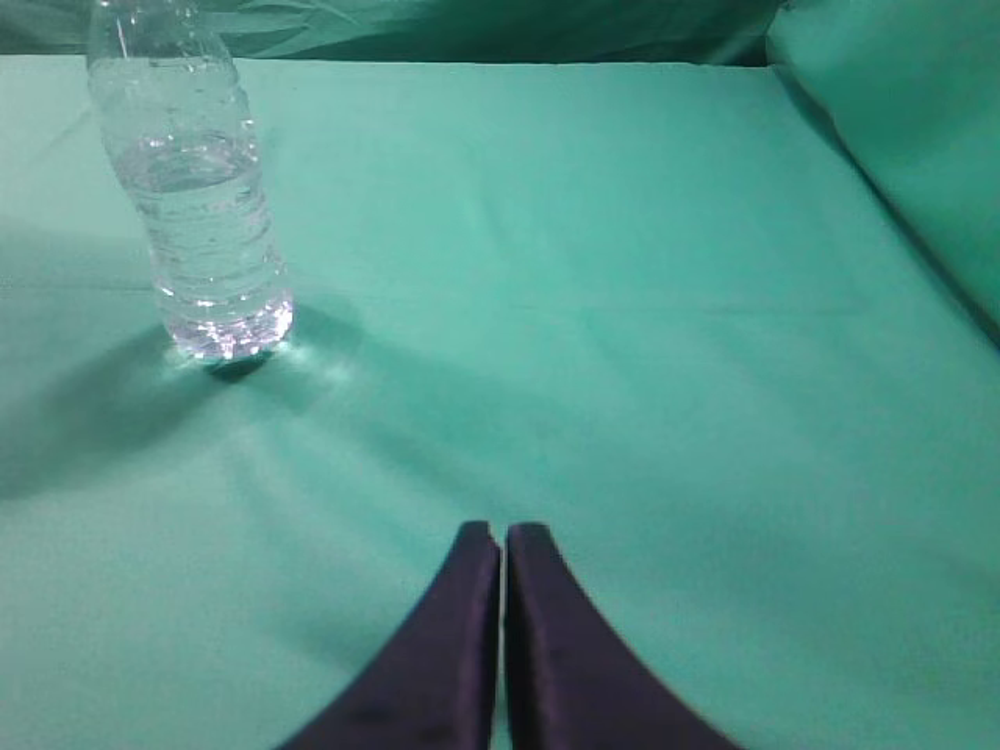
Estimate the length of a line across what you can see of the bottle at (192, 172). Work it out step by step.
True span ≈ 4.9 cm
Endpoints: (127, 190), (257, 156)
Apparent span = √((257 − 127)² + (190 − 156)²) = 134 px
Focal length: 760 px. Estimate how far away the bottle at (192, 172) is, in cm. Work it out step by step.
Distance = focal length × true span / apparent span = 760 × 4.9 / 134 = 27.8 cm
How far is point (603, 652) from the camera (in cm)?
8.0
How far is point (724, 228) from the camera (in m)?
0.425
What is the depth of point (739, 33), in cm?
63.4
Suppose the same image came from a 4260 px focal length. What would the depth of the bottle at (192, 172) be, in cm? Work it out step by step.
Distance = focal length × true span / apparent span = 4260 × 4.9 / 134 = 155.8 cm
